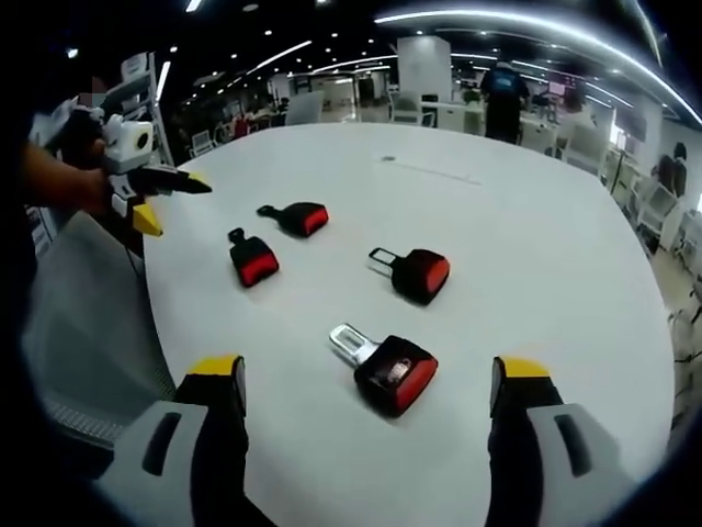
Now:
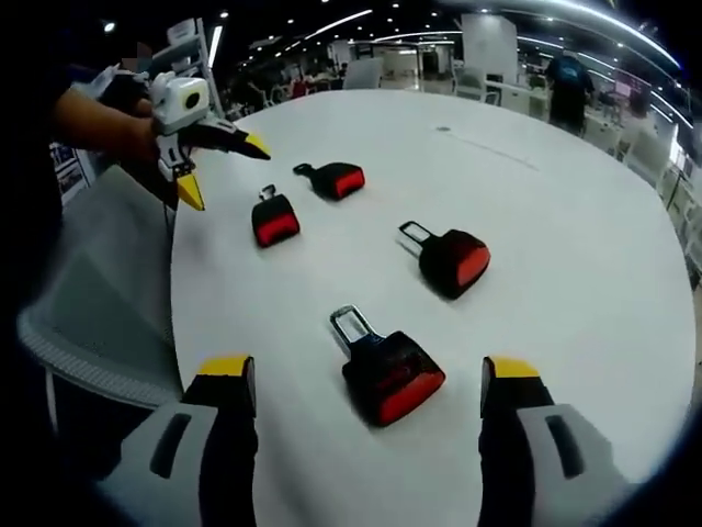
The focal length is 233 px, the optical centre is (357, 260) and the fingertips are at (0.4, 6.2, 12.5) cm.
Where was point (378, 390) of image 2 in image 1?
[388, 384]
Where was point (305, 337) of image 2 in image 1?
[309, 357]
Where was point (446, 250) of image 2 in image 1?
[413, 267]
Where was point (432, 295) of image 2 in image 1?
[408, 305]
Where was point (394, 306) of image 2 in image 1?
[379, 318]
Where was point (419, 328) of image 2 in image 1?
[405, 330]
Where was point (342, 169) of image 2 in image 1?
[307, 208]
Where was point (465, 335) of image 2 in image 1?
[443, 330]
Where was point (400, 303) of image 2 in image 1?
[384, 315]
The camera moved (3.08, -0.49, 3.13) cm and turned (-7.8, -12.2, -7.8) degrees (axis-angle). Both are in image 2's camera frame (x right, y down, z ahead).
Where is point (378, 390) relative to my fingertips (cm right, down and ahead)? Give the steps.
In image 1: (388, 384)
Lens distortion: noticeable, but triangulation still works here
Corrected for the turn = (388, 384) rotated by (7.8, 12.2, 7.8) degrees = (422, 356)
Parallax in x = 422 - 378 = 44 px
Pixels from centre = 422 - 357 = 65 px
Depth = (focal length * move right - pixels from centre * move ahead) / parallax = (233 * 3.08 - 65 * 3.13) / 44 = (717.64 - 203.45) / 44 = 514.19 / 44 = 11.7 cm
Right of the camera ≈ 1.2 cm
Down from the camera ≈ 7.4 cm
From the fingertips = (right, down, depth) - fingertips = (1.2, 7.4, 11.7) - (0.4, 6.2, 12.5) = (0.8, 1.2, -0.8) cm
Would the fingertips close on that exact spot? maybe
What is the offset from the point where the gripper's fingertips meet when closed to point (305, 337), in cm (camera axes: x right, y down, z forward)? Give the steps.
In image 1: (309, 357)
Lens distortion: small
Corrected for the turn = (309, 357) rotated by (7.8, 12.2, 7.8) degrees = (350, 316)
Parallax in x = 350 - 305 = 45 px
Pixels from centre = 350 - 357 = -7 px
Depth = (focal length * move right - pixels from centre * move ahead) / parallax = (233 * 3.08 - (-7) * 3.13) / 45 = (717.64 - (-21.91)) / 45 = 739.55 / 45 = 16.4 cm
Right of the camera ≈ -3.9 cm
Down from the camera ≈ 5.8 cm
From the fingertips = (right, down, depth) - fingertips = (-3.9, 5.8, 16.4) - (0.4, 6.2, 12.5) = (-4.3, -0.4, 3.9) cm
Would the fingertips close on that exact spot? no
